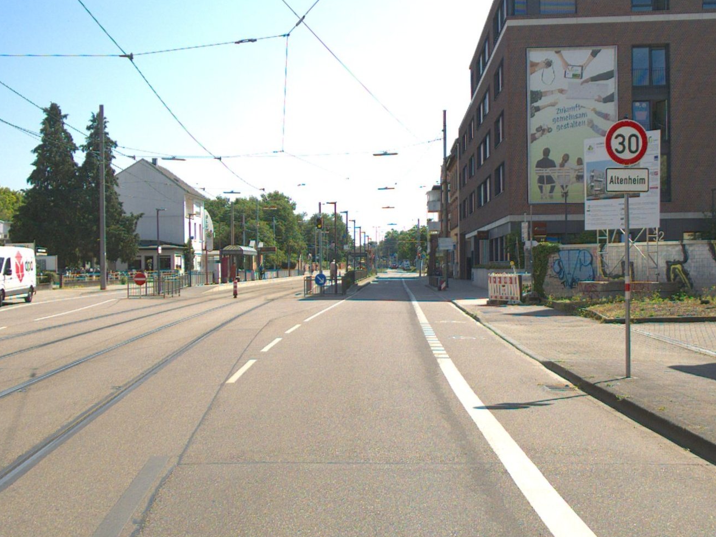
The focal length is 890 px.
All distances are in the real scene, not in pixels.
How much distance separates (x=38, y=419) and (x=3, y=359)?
708 cm

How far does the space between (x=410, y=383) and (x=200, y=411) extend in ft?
11.2

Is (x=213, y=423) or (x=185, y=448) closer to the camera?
(x=185, y=448)

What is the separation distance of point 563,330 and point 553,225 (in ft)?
97.3

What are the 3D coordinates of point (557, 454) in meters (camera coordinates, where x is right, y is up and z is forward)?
(1.67, -1.49, 7.39)

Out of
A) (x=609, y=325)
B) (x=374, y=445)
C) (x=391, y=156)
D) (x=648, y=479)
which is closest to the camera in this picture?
(x=648, y=479)

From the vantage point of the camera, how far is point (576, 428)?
878 centimetres

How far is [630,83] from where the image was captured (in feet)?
161

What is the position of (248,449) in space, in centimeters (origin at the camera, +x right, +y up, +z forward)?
(-92, -145, 748)

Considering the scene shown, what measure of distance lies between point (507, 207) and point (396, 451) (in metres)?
43.8

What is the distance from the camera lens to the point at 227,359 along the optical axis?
15.2 meters

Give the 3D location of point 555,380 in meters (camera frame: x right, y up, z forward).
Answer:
(2.81, -1.52, 12.50)

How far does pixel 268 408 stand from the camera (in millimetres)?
9832

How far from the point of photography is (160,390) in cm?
1144

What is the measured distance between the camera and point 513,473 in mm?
6730

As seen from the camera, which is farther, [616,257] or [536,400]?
[616,257]

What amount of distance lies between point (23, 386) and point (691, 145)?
43917 millimetres

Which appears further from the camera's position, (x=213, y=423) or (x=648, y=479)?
(x=213, y=423)

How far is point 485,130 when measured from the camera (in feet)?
203

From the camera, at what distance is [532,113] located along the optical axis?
1960 inches

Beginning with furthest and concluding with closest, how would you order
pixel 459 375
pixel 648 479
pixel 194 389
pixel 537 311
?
pixel 537 311, pixel 459 375, pixel 194 389, pixel 648 479

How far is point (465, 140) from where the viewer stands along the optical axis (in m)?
79.0

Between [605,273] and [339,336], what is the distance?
47.8ft
